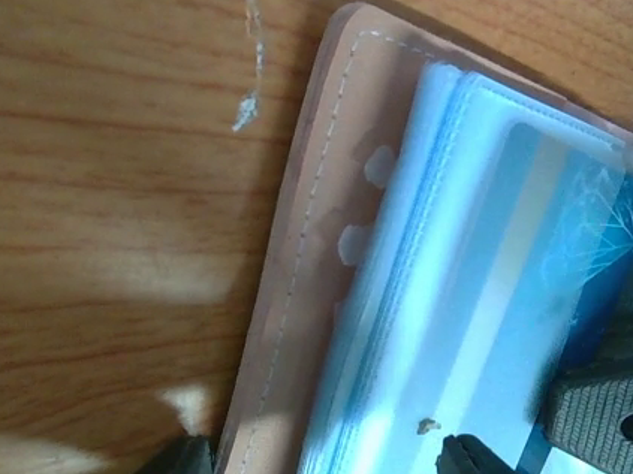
Depth to the spot at (150, 280), please. Reply in plain English.
The distance between the camera and the spot at (150, 280) comes out to 3.2 inches.
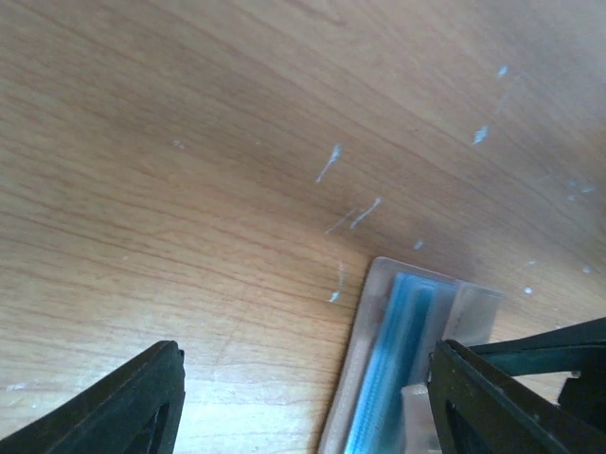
Depth to the spot at (100, 257), please. Reply in plain English.
The distance between the camera and the spot at (100, 257) comes out to 4.9 inches.
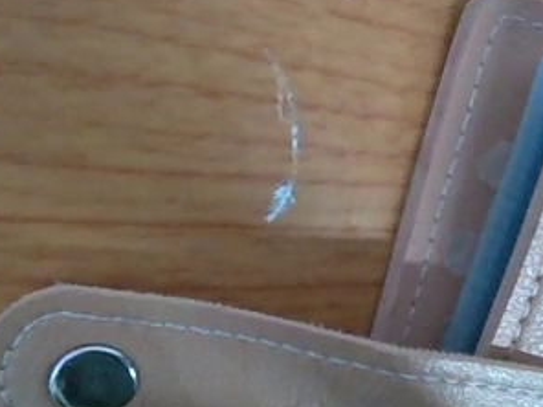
Depth to the spot at (371, 85), please. Reply in plain English.
The distance between the camera and the spot at (371, 85) comes out to 3.6 inches.
